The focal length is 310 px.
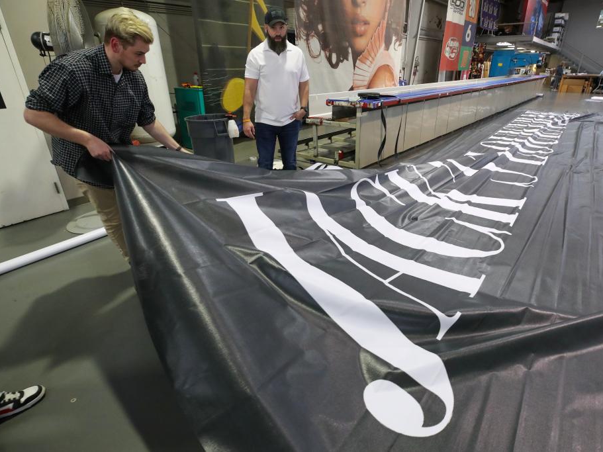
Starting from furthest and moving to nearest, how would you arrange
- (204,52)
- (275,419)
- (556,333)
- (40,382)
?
(204,52) > (40,382) > (556,333) > (275,419)

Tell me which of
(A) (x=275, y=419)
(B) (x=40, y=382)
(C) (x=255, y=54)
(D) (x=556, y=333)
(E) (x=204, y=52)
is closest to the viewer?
(A) (x=275, y=419)

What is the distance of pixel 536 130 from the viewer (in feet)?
13.0

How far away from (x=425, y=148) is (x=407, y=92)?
0.83 m

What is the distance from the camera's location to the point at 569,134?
368 centimetres

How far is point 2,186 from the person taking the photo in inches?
92.0

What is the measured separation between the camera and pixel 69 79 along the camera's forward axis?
3.71 ft

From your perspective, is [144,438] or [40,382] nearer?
[144,438]

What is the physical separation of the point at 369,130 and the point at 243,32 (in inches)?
95.6

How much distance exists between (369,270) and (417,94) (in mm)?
3473

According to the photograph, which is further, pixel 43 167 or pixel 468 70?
pixel 468 70

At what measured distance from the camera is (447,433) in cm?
72

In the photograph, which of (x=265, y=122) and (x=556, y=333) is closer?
(x=556, y=333)

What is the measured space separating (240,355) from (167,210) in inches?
24.5

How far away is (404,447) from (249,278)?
1.93ft

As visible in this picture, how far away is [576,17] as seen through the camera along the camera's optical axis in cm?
1430

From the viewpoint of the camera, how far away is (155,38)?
336cm

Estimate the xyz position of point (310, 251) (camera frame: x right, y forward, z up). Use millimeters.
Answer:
(35, 1271, -101)

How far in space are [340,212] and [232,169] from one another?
1.90 ft

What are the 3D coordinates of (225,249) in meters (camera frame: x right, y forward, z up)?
(-0.26, 1.10, -0.08)

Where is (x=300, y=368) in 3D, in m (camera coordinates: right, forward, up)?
(0.00, 0.82, -0.37)

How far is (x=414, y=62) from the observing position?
699 cm

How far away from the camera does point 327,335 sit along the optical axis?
36.3 inches
